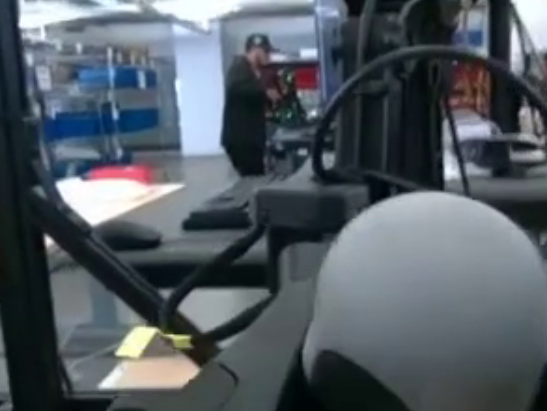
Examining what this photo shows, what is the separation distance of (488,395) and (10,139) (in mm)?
518

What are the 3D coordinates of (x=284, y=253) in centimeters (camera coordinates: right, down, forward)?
(0.7, 2.5, 32.3)

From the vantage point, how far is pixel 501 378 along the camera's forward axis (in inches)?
2.74

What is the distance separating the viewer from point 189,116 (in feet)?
14.345

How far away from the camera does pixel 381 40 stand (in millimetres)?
386

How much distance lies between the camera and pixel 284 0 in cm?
438.1

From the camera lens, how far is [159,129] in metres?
4.507

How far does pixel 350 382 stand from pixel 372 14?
1.222 feet

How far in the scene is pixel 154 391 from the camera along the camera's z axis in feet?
2.079

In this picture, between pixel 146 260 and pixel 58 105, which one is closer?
pixel 146 260

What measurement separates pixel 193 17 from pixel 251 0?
1.431 feet

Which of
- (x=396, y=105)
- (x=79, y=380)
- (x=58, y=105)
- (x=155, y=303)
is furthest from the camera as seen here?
(x=58, y=105)

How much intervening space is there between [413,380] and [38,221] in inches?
20.27

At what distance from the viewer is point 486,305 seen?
0.070 meters

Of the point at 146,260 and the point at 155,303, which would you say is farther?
the point at 146,260

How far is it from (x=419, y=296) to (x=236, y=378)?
0.024 meters

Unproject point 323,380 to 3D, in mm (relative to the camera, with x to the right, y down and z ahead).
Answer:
(7, 22, 76)

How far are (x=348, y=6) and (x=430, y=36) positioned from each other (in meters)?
0.068

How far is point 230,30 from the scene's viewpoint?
451.3cm

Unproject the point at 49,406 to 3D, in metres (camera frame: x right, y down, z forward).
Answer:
(-0.204, 0.185, 0.580)

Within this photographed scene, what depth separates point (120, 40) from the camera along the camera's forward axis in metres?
4.543

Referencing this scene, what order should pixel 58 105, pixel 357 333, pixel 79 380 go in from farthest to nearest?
1. pixel 58 105
2. pixel 79 380
3. pixel 357 333

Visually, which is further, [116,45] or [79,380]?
[116,45]
